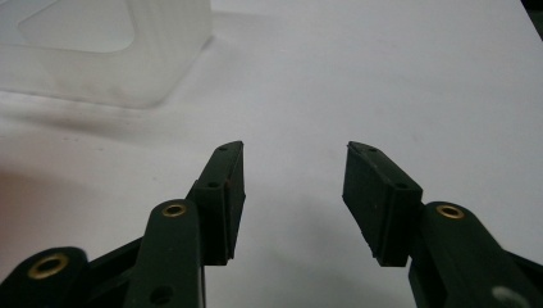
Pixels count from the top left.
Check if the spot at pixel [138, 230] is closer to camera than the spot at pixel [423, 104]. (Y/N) Y
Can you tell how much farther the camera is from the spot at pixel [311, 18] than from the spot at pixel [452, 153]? Close to 4.8 inches.
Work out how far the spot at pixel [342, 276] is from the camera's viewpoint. It's roughly 5.2 inches from the lens.
